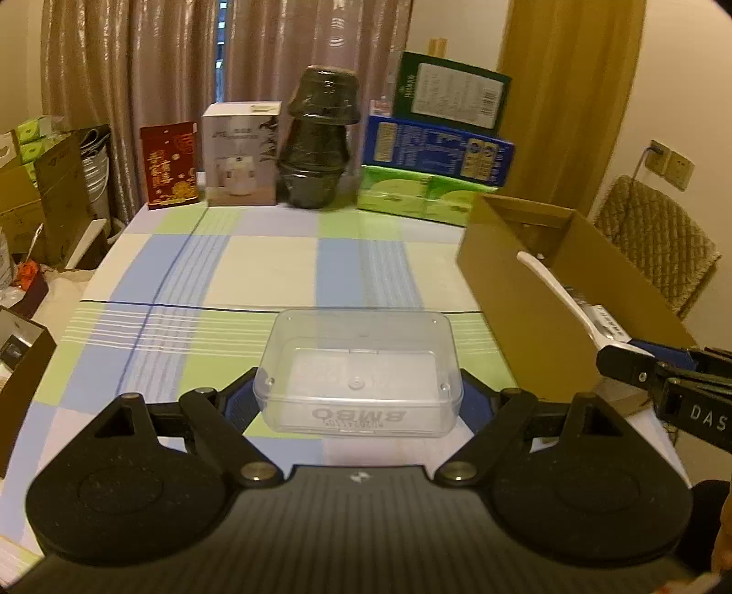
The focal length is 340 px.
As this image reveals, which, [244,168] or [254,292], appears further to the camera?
[244,168]

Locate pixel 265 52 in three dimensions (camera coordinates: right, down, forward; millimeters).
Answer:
(-412, -933, 1066)

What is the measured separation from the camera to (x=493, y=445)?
0.066 m

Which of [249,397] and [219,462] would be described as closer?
[219,462]

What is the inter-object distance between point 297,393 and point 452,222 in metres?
0.565

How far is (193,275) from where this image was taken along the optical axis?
0.431 meters

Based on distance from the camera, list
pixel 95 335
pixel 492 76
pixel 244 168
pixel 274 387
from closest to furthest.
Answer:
pixel 274 387 → pixel 95 335 → pixel 492 76 → pixel 244 168

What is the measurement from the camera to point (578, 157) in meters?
0.819

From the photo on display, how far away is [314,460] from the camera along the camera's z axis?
270 mm

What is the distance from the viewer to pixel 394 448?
0.287 meters

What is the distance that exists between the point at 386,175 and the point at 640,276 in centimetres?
44.2

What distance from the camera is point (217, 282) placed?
0.430 m

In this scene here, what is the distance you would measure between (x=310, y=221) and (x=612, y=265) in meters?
0.507

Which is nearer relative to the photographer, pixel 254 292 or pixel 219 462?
pixel 219 462

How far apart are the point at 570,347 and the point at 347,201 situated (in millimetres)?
502

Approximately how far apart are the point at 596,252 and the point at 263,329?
0.500 metres

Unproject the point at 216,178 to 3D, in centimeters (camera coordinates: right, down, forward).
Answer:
(-27.0, -19.0, 53.5)

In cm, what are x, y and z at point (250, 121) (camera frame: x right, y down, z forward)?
(-19.1, -26.7, 47.9)

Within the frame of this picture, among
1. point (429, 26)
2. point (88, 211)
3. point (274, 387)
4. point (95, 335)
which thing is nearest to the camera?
point (274, 387)

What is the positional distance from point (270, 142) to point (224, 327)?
0.319 metres

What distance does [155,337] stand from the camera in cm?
34.0

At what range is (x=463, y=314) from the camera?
1.494 ft

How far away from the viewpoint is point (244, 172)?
0.534 meters
